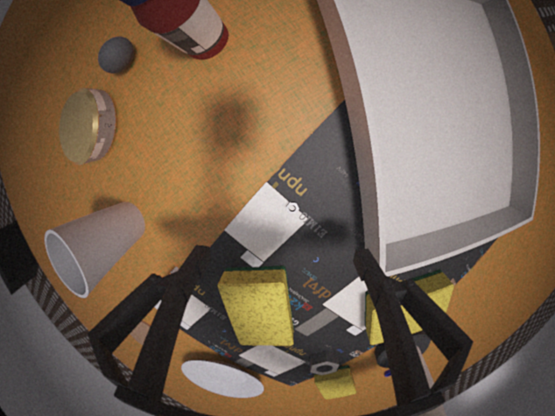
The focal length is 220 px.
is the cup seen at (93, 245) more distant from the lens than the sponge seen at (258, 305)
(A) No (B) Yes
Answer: (A)
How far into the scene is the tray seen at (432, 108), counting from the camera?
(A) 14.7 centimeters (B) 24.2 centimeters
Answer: (A)
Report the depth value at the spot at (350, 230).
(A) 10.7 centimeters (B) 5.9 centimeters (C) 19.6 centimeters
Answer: (C)
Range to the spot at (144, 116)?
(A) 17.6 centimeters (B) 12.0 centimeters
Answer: (A)
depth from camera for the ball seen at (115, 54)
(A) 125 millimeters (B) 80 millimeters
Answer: (A)
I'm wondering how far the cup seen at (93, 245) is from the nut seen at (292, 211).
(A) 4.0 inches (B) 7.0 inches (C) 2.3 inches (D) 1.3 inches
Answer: (B)
